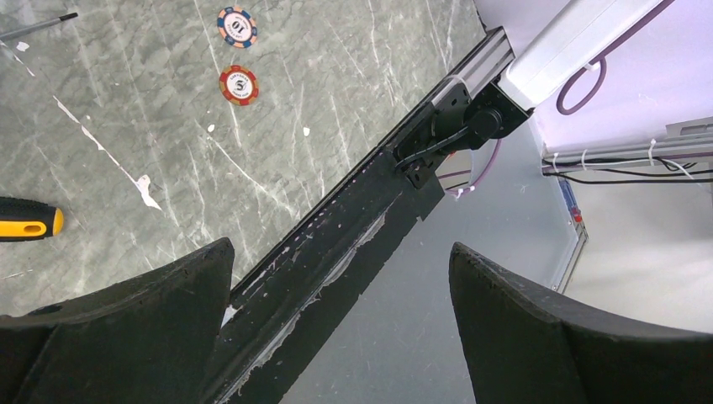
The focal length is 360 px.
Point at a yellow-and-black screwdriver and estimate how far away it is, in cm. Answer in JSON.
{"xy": [30, 219], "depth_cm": 24.7}
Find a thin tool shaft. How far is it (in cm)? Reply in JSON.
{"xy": [40, 25], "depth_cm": 27.3}
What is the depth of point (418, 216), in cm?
52.3
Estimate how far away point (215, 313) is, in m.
0.13
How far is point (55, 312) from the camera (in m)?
0.07
